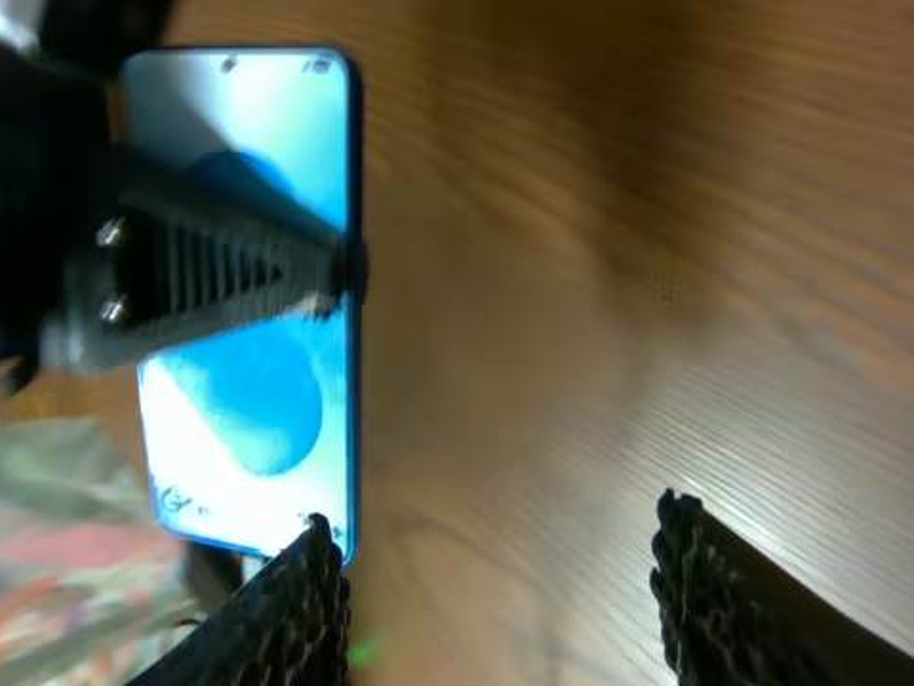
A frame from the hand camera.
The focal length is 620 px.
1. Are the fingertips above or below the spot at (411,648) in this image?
Above
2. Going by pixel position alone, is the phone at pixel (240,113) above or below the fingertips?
Above
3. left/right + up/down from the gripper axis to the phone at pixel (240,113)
Left: 6.4 cm, then up: 5.8 cm
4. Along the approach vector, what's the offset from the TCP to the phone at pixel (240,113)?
10.3 cm
